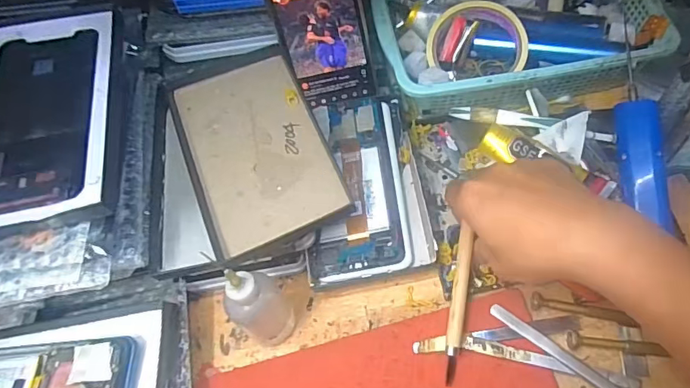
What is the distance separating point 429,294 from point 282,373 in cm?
12.5

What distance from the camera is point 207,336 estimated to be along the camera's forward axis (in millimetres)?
402

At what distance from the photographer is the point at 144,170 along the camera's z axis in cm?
39.0

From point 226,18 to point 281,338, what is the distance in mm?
275

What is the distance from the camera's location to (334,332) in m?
0.388

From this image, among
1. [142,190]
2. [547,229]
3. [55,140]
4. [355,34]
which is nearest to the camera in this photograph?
[547,229]

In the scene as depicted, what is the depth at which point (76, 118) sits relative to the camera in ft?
1.122

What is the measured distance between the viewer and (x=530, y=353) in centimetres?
34.8

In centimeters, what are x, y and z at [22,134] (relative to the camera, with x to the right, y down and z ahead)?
(-20.1, -4.0, 34.4)

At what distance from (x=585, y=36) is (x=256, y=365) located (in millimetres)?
430

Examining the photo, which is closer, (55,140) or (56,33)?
(55,140)

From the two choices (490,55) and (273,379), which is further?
(490,55)

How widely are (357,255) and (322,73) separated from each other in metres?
0.174

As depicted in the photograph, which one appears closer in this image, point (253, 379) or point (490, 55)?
point (253, 379)

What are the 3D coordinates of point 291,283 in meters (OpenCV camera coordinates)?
(-0.040, 0.073, 0.411)

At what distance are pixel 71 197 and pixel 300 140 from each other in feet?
0.495

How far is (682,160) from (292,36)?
0.463 metres

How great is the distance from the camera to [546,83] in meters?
0.418

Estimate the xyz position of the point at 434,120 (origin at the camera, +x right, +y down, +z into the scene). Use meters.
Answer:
(0.089, -0.072, 0.453)

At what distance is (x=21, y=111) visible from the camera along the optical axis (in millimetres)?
355

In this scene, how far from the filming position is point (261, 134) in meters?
0.393

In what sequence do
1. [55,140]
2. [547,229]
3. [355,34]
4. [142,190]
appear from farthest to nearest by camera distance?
[355,34] → [142,190] → [55,140] → [547,229]

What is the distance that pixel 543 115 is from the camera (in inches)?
16.18
